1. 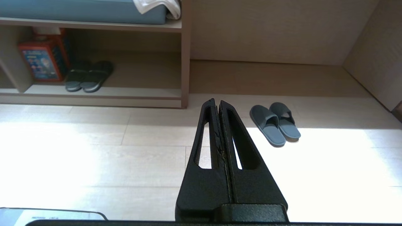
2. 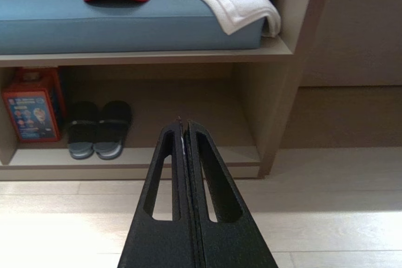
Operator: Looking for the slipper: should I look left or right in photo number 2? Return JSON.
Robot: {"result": "left"}
